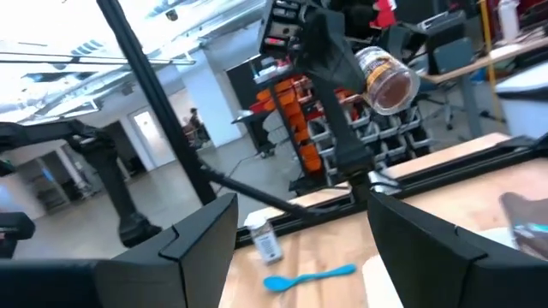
Quick one: depth of point [525, 112]? Use metres. Just the number. 1.71
Quick one: depth of point [360, 115]? Use metres. Just the number. 2.17
Quick one: depth of point [282, 246]? Use metres. Just the number. 0.65
Quick one: depth of point [170, 19]? Use metres. Just the number. 4.15
Quick one: depth of point [414, 121]? Use metres. Just the number. 2.11
Quick one: depth of point [341, 173]? Use metres. Just the number. 0.63
camera to point [20, 196] distance pls
Use metres. Just the number. 4.35
What is the Euclidean distance between point [282, 246] and point [170, 19]? Use metres. Just the number. 4.47
